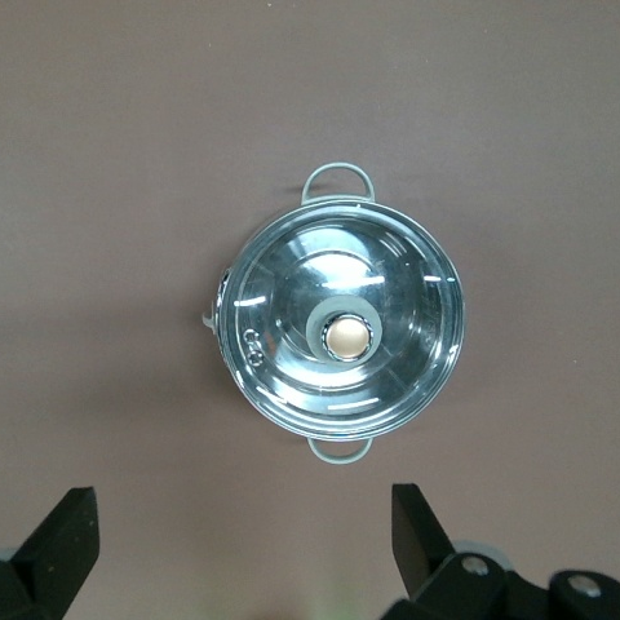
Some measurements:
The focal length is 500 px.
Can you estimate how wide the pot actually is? I'd estimate 24.5 cm.
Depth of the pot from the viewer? About 44.7 cm from the camera.
